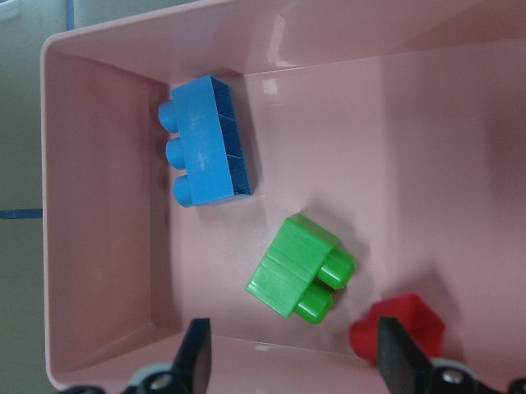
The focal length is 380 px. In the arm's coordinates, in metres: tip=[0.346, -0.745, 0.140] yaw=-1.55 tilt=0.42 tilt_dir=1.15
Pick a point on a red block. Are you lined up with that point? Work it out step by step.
Red block: at (417, 318)
Going straight down, the gripper lands at: (342, 289)
Error right in the picture ≈ 0.047 m
Error up in the picture ≈ -0.014 m
Picture right, in the arm's axes = (cos(yaw), sin(yaw)) = (cos(-1.55), sin(-1.55)) = (0.021, -1.000)
Picture up, in the arm's axes = (-sin(yaw), cos(yaw)) = (1.000, 0.021)
Move = error right · picture right + error up · picture up = 0.047 · (0.021, -1.000) + (-0.014) · (1.000, 0.021) = (-0.013, -0.047) m
Goal = tip + move = (0.346, -0.745) + (-0.013, -0.047) = (0.333, -0.792) m
Length of the move = √((-0.013)² + (-0.047)²) = 0.049 m
Lined up (within 0.02 m)? 0.049 ≥ 0.02, so no
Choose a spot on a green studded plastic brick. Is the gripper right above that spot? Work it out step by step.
Green studded plastic brick: at (304, 258)
Going straight down, the gripper lands at: (342, 289)
Error right in the picture ≈ -0.024 m
Error up in the picture ≈ 0.020 m
Picture right, in the arm's axes = (cos(yaw), sin(yaw)) = (cos(-1.55), sin(-1.55)) = (0.021, -1.000)
Picture up, in the arm's axes = (-sin(yaw), cos(yaw)) = (1.000, 0.021)
Move = error right · picture right + error up · picture up = -0.024 · (0.021, -1.000) + 0.020 · (1.000, 0.021) = (0.019, 0.024) m
Goal = tip + move = (0.346, -0.745) + (0.019, 0.024) = (0.365, -0.721) m
Length of the move = √(0.019² + 0.024²) = 0.031 m
Lined up (within 0.02 m)? 0.031 ≥ 0.02, so no
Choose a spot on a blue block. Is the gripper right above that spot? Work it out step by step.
Blue block: at (207, 148)
Going straight down, the gripper lands at: (342, 289)
Error right in the picture ≈ -0.096 m
Error up in the picture ≈ 0.104 m
Picture right, in the arm's axes = (cos(yaw), sin(yaw)) = (cos(-1.55), sin(-1.55)) = (0.021, -1.000)
Picture up, in the arm's axes = (-sin(yaw), cos(yaw)) = (1.000, 0.021)
Move = error right · picture right + error up · picture up = -0.096 · (0.021, -1.000) + 0.104 · (1.000, 0.021) = (0.102, 0.098) m
Goal = tip + move = (0.346, -0.745) + (0.102, 0.098) = (0.448, -0.647) m
Length of the move = √(0.102² + 0.098²) = 0.141 m
Lined up (within 0.02 m)? 0.141 ≥ 0.02, so no
